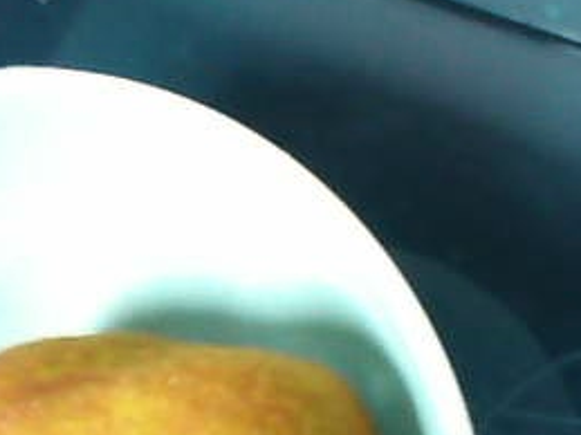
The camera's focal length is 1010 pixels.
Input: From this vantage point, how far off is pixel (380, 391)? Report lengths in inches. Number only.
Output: 5.5
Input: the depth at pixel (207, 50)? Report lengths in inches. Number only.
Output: 7.7
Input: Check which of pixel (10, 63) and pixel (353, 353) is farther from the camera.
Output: pixel (10, 63)
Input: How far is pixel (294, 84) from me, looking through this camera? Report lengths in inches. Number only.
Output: 7.4
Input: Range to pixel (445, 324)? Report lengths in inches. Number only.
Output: 6.6
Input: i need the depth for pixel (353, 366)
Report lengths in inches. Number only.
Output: 5.7
